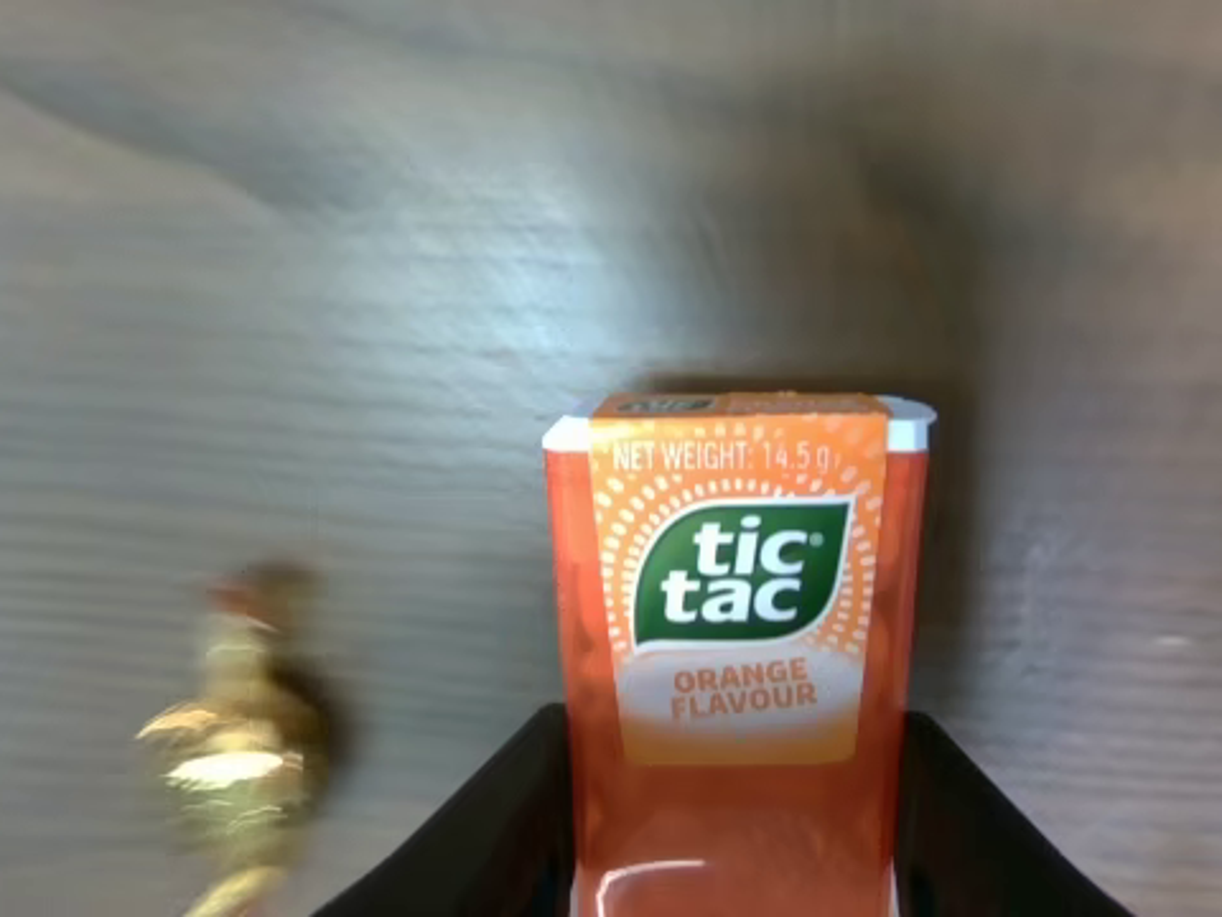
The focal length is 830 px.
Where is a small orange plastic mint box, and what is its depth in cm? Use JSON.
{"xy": [731, 497], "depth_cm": 7.9}
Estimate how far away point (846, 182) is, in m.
0.10
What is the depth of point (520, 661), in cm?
10.8
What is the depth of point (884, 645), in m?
0.08
